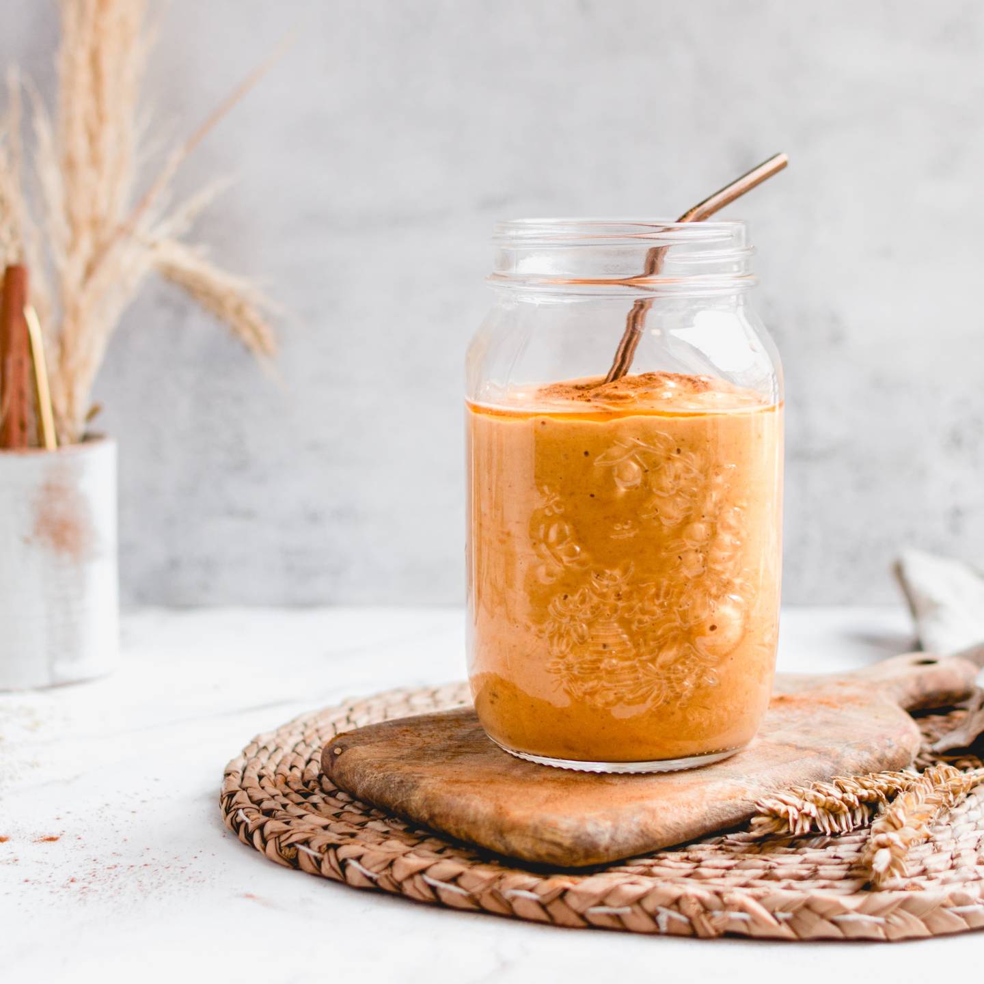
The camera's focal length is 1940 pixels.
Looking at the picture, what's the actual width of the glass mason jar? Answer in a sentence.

Edge to edge, the glass mason jar spans 94 mm.

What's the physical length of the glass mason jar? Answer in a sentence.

The estimate for the length of the glass mason jar is 168 mm.

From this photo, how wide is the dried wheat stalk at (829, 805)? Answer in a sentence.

The estimated width of the dried wheat stalk at (829, 805) is 15 mm.

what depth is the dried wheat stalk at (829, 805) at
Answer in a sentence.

The estimated depth of the dried wheat stalk at (829, 805) from the camera is 579 mm.

